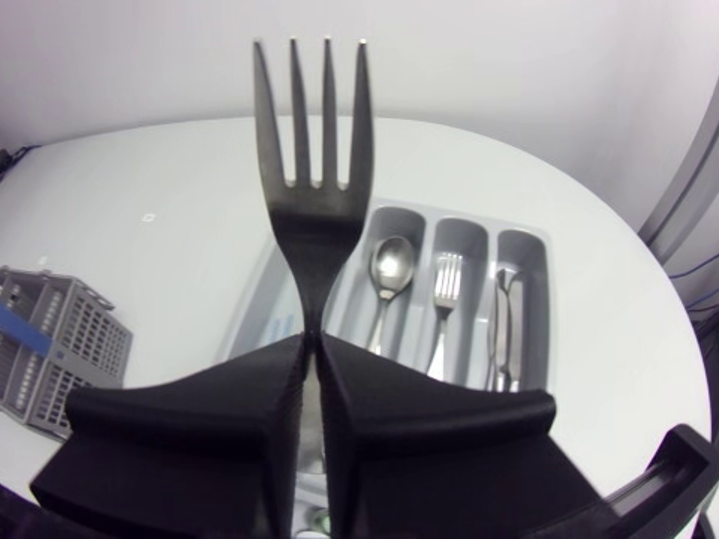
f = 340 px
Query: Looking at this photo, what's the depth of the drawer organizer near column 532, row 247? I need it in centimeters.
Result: 32.8 centimeters
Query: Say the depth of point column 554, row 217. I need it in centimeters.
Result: 40.7 centimeters
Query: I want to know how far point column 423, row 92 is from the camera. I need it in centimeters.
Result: 51.0 centimeters
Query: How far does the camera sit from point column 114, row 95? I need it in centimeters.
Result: 53.0 centimeters
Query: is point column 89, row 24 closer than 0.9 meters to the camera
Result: Yes
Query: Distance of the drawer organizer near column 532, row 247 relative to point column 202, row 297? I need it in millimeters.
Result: 364 millimeters
